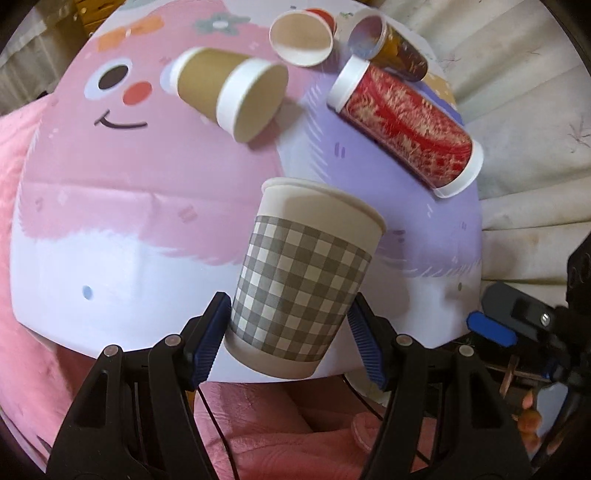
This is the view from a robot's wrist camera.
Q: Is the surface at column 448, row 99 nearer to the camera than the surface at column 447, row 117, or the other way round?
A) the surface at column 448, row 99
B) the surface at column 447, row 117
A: B) the surface at column 447, row 117
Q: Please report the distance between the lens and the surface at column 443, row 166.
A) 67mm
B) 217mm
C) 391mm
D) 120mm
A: B) 217mm
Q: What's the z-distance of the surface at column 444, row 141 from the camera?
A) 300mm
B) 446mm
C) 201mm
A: C) 201mm
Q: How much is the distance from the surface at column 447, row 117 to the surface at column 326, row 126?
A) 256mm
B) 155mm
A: B) 155mm
